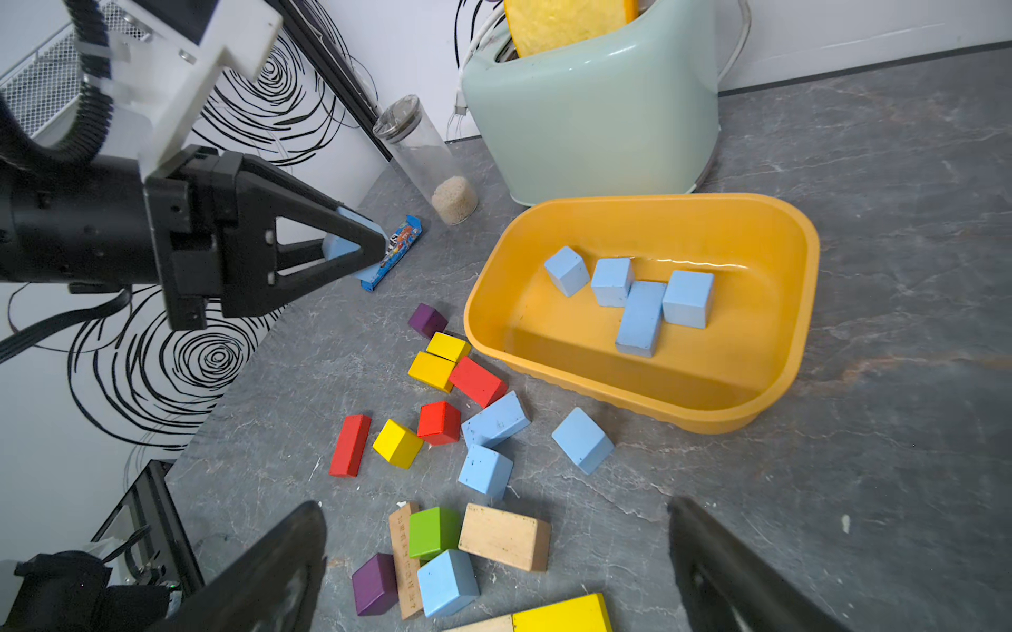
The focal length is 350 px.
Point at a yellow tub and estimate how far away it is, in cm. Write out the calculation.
Pixel: (718, 372)
Opposite edges: (502, 235), (805, 339)
Apparent span = √((805 - 502)² + (339 - 235)²) = 320 px
Physical span ≈ 25.0 cm
Depth = focal length × physical span / apparent span = 350 × 25.0 / 320 = 27.3 cm
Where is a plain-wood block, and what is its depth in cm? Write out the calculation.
Pixel: (504, 536)
Opposite edges: (462, 528), (549, 549)
Apparent span = √((549 - 462)² + (549 - 528)²) = 89 px
Physical span ≈ 6.5 cm
Depth = focal length × physical span / apparent span = 350 × 6.5 / 89 = 25.6 cm
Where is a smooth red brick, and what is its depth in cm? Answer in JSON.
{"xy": [353, 437], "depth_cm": 39.0}
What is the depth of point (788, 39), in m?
0.37
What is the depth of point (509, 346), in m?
0.36
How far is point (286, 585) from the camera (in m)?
0.08
